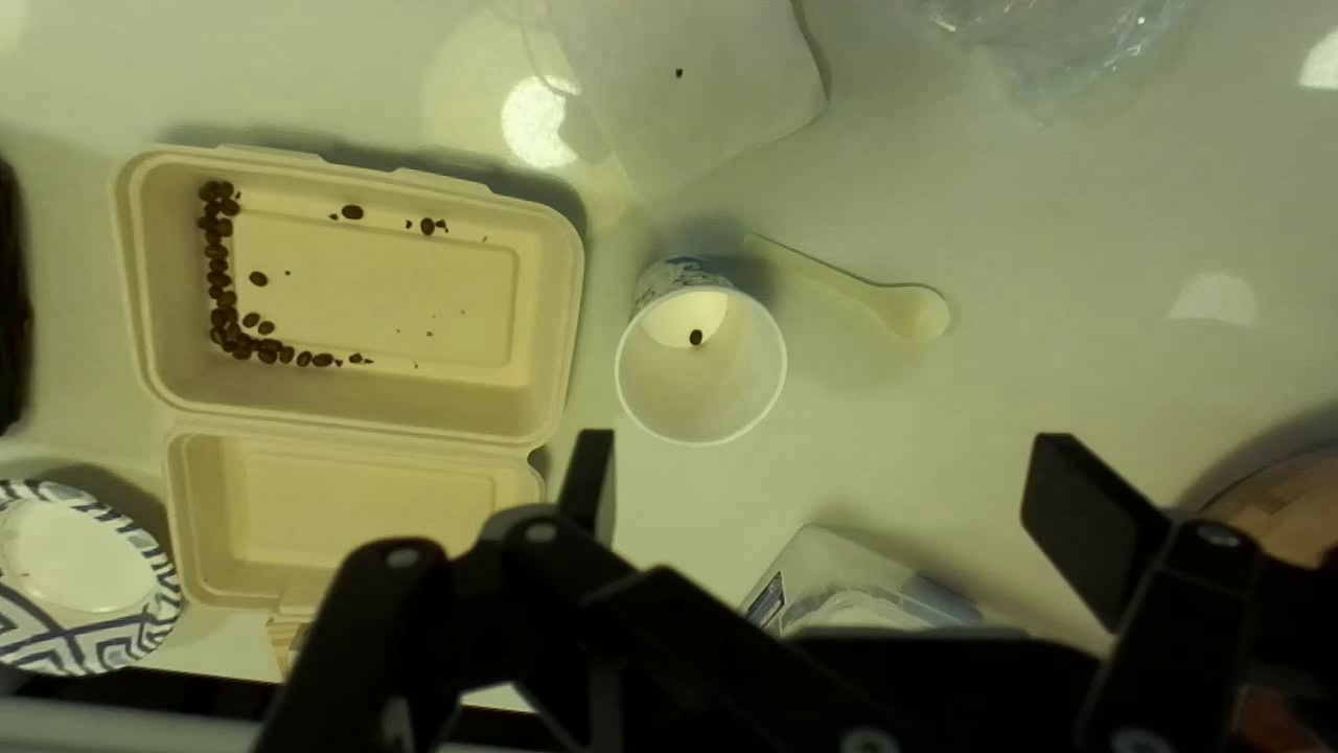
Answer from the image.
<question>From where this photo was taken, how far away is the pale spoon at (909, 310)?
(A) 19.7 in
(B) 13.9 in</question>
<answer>(A) 19.7 in</answer>
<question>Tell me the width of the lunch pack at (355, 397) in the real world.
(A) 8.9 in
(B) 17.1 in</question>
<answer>(A) 8.9 in</answer>
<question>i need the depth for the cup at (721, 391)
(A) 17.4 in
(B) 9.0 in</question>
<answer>(A) 17.4 in</answer>
